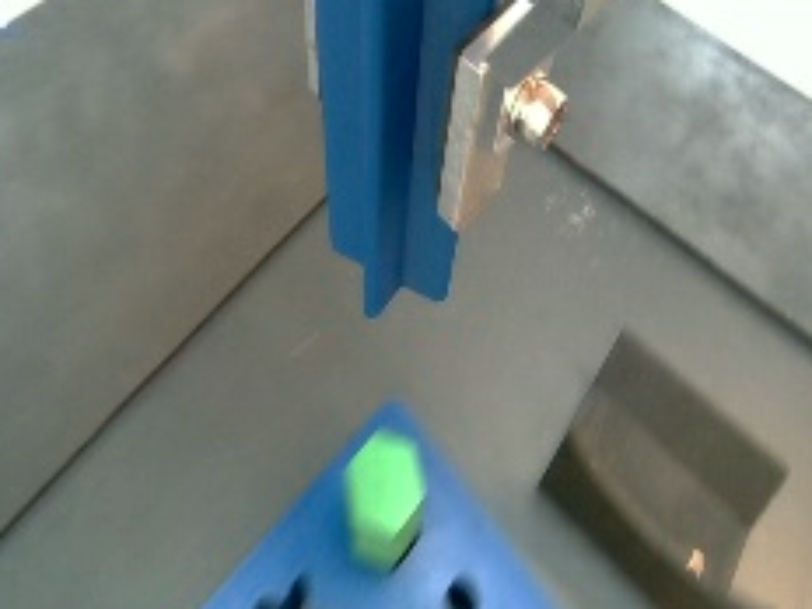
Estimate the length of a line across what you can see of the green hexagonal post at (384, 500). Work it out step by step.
Physical size ~ 3.8 cm
Edge pixels: (348, 500), (421, 500)
Size in the image = 421 - 348 = 73 px
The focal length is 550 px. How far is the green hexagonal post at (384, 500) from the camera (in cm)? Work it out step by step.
Distance from the camera = focal length * physical size / size in the image = 550 * 3.8 / 73 = 28.6 cm
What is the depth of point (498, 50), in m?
0.104
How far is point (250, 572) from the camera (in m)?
0.311
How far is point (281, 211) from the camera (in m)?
0.474
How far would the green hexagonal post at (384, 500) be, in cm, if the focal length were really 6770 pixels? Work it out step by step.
Distance from the camera = focal length * physical size / size in the image = 6770 * 3.8 / 73 = 352.4 cm
